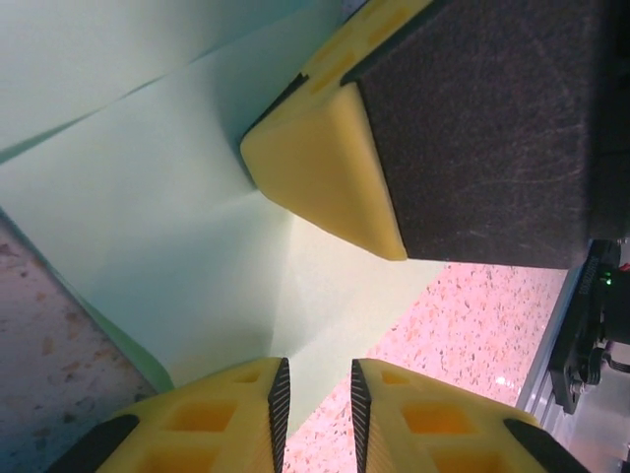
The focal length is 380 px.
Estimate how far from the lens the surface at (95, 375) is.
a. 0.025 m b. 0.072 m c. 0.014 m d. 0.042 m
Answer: b
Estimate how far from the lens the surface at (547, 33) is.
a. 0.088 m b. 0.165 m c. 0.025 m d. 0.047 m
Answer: d
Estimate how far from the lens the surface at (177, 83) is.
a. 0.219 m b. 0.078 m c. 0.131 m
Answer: b
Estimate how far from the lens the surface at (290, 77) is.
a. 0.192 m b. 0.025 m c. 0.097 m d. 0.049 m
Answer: c
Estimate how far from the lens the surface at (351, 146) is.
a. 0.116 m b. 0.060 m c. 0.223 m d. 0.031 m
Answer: b
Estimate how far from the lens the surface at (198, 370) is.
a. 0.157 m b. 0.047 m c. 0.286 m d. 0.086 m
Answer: d
